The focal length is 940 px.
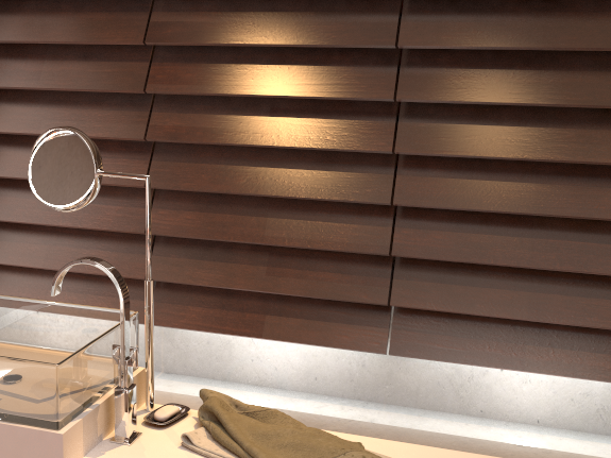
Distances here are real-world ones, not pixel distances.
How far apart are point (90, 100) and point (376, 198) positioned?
125 centimetres

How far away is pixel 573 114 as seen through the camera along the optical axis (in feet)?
10.9

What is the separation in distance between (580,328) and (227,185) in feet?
4.52

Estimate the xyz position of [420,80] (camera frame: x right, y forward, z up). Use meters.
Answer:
(0.41, 3.37, 0.53)

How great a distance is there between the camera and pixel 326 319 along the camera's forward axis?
3.67 metres

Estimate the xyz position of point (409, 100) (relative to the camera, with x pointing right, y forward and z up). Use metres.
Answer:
(0.37, 3.37, 0.46)

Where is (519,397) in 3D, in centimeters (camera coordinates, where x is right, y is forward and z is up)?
(79, 367, -63)

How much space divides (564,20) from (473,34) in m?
0.30

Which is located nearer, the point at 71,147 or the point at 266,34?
the point at 71,147

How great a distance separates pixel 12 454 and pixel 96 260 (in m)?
0.39

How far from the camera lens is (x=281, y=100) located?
3582 mm

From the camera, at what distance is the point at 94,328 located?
6.64 ft

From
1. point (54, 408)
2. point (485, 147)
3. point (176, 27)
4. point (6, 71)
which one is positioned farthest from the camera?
point (6, 71)

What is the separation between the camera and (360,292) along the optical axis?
3574mm

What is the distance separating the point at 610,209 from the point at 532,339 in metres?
0.55

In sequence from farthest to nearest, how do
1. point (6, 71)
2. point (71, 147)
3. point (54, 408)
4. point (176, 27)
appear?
point (6, 71) > point (176, 27) > point (71, 147) > point (54, 408)

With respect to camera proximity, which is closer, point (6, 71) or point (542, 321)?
point (542, 321)

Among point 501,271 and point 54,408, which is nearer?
point 54,408

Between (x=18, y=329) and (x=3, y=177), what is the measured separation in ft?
6.47

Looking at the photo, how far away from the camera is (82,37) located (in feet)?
12.0

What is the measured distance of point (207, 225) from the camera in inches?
145

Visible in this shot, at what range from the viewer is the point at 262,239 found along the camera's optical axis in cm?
363

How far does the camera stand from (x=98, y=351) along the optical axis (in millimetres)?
1823
